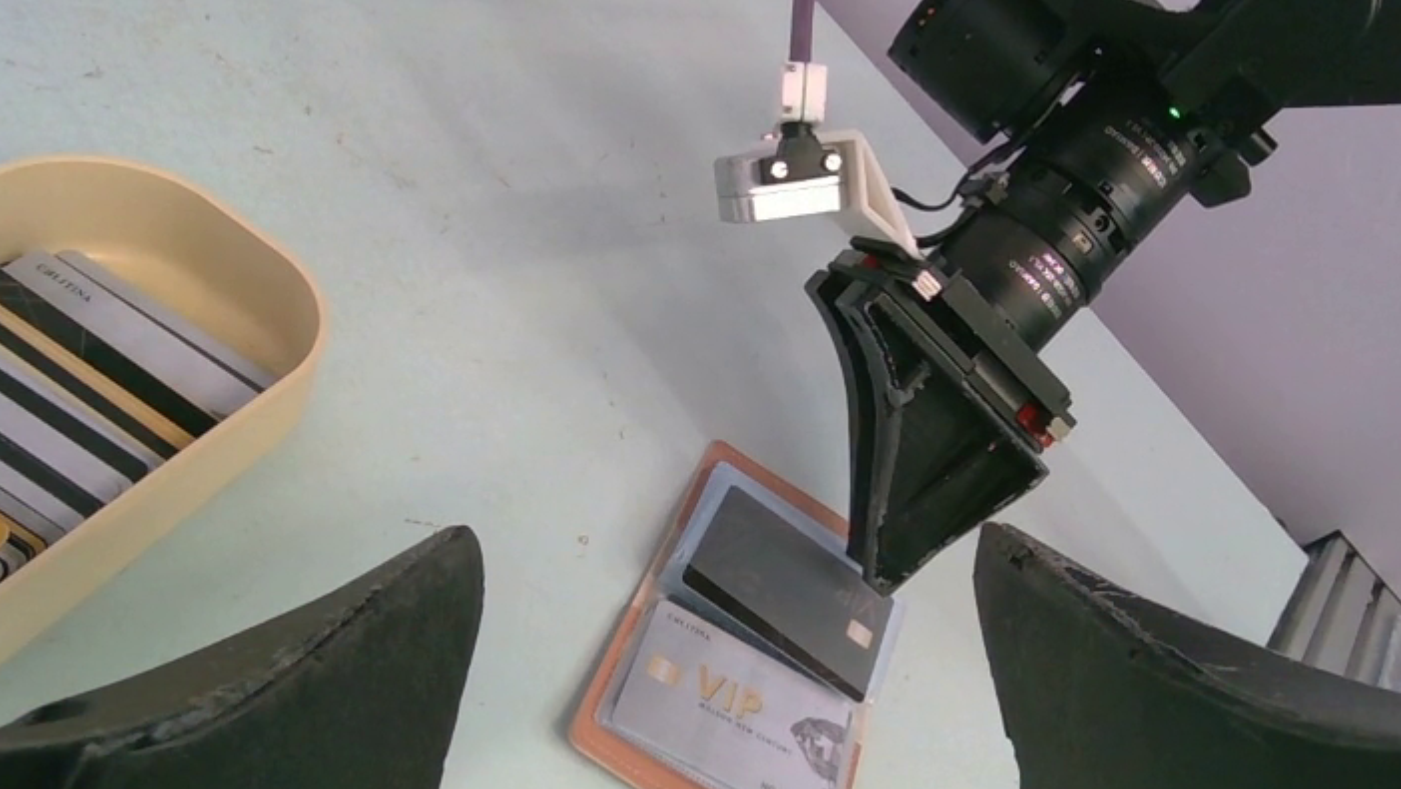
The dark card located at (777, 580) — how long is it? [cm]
8.7 centimeters

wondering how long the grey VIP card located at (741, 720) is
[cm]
8.8 centimeters

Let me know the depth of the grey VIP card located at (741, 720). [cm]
30.5 centimeters

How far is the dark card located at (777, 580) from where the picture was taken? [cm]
34.5 centimeters

